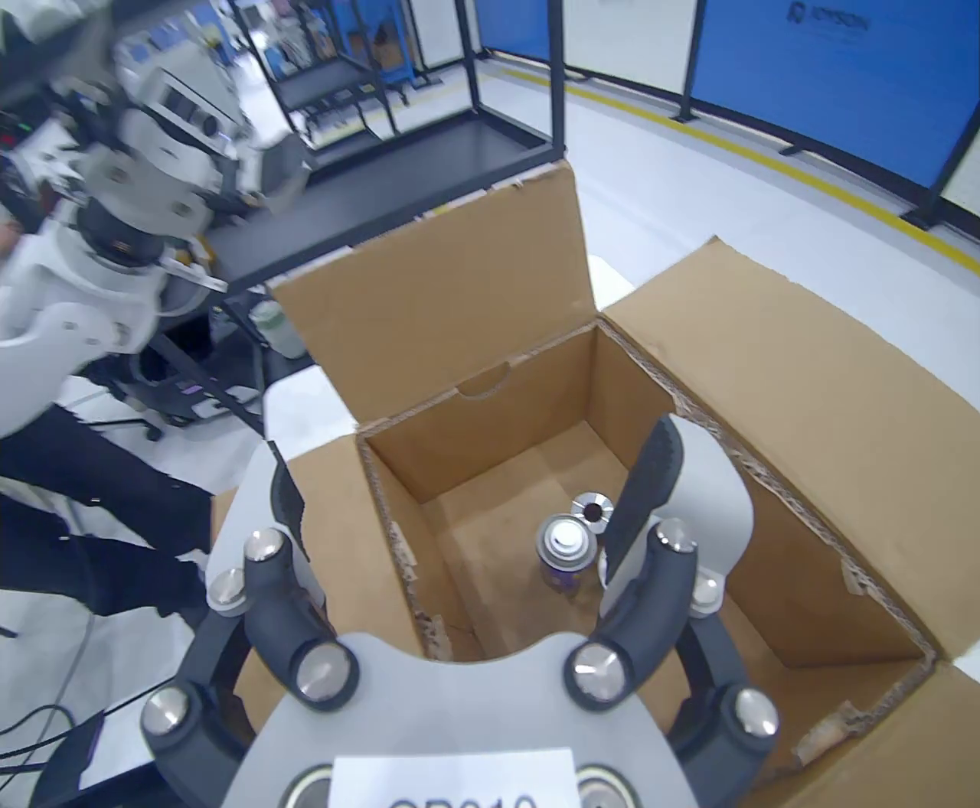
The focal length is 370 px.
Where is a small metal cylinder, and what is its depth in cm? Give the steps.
Pixel: (566, 545)
Opposite edges: (538, 537), (588, 565)
Size in the image = sqrt((588 - 538)**2 + (565 - 537)**2) = 57 px
True size ~ 4.0 cm
Distance from the camera = focal length * true size / size in the image = 370 * 4.0 / 57 = 26.0 cm
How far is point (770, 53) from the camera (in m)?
1.643
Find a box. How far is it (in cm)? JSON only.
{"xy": [461, 335], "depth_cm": 29.7}
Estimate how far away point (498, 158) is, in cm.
69.9
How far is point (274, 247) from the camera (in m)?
0.638
